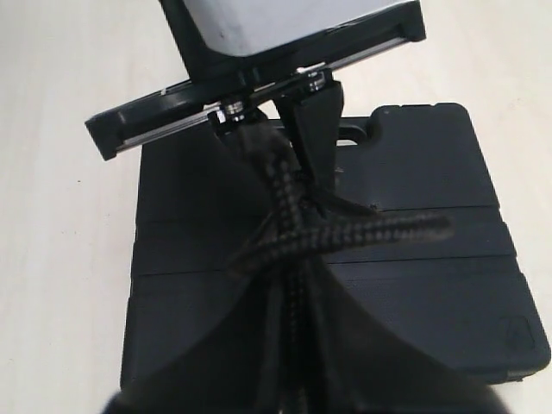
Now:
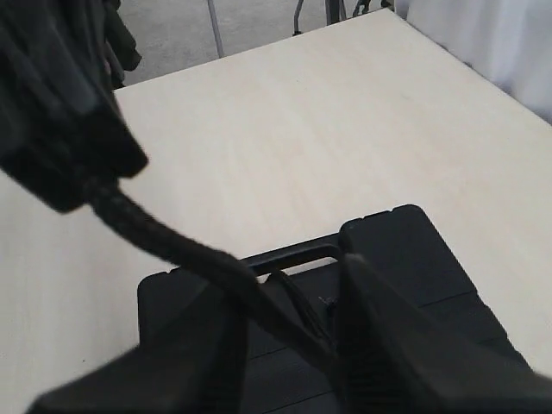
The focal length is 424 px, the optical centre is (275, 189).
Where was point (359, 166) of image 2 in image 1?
[408, 52]
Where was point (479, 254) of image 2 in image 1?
[507, 175]
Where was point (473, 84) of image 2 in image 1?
out of view
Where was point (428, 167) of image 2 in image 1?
[483, 72]
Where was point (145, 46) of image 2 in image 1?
out of view
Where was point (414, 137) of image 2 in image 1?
[479, 35]
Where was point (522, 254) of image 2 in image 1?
[551, 185]
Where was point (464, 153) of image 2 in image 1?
[528, 65]
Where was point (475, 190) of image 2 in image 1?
[526, 108]
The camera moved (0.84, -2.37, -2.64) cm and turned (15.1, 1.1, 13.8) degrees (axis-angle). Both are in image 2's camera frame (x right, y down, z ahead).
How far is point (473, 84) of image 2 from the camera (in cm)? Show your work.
In image 1: out of view, so can't triangulate
Depth by eye ≈ 61.4 cm
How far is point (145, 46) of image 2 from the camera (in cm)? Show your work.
In image 1: out of view, so can't triangulate
Depth by eye ≈ 225.7 cm
